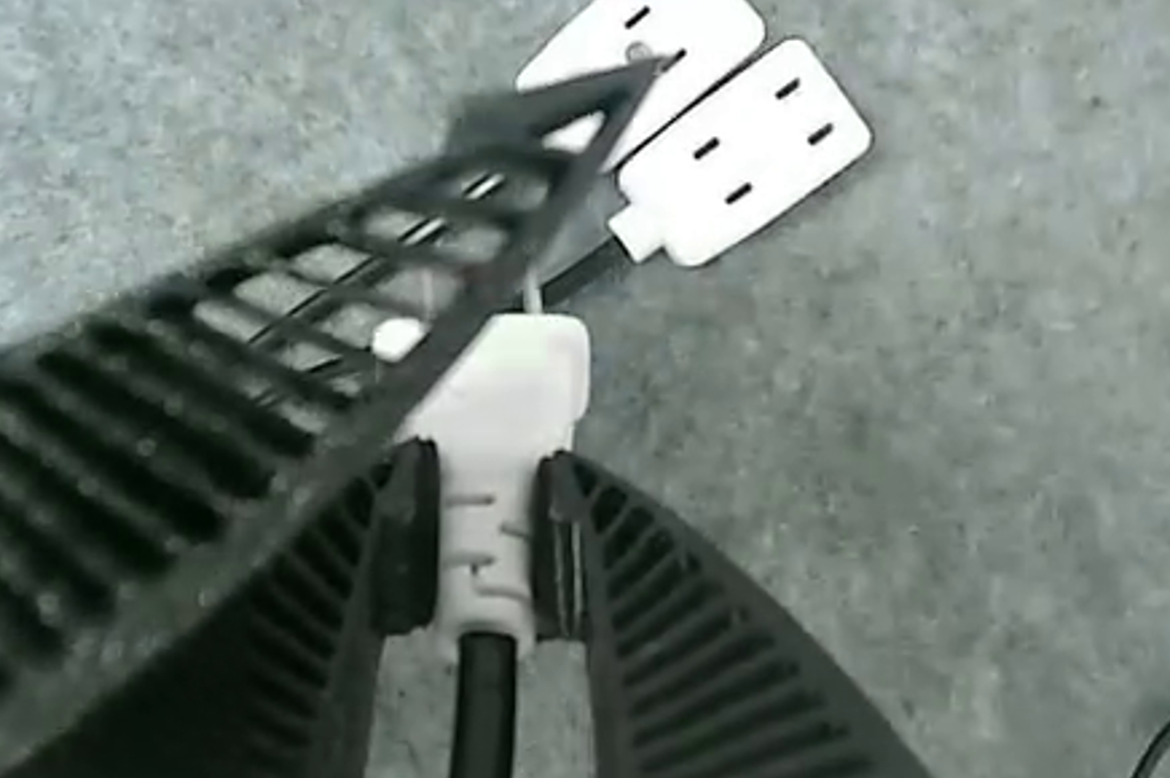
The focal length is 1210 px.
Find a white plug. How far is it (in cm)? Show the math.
Location: (776, 130)
Edge pixels: (621, 244), (839, 87)
Apparent span = √((839 - 621)² + (244 - 87)²) = 269 px
Actual span ≈ 5.7 cm
Depth = focal length · actual span / apparent span = 1210 · 5.7 / 269 = 25.6 cm
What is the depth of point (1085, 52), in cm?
28.2
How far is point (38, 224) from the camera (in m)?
0.267
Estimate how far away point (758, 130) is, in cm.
25.7
